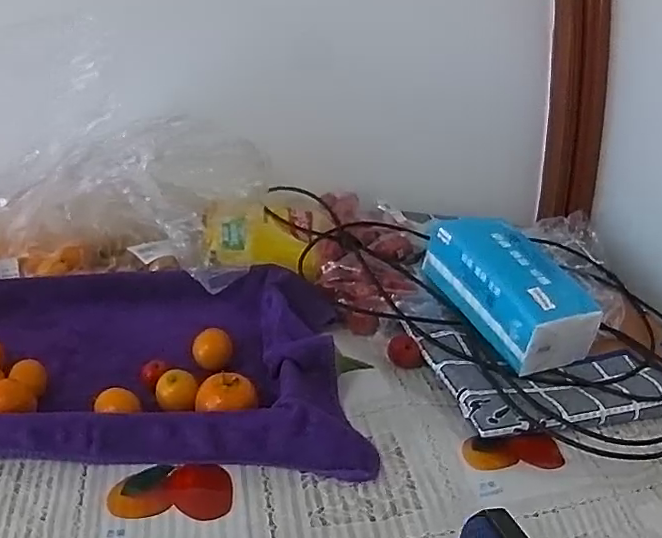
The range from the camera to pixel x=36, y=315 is 53.9 centimetres.
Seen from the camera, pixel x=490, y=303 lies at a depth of 50.1 centimetres.
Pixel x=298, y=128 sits 68.3 centimetres from the camera.
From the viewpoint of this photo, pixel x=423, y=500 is 38.0 centimetres away.
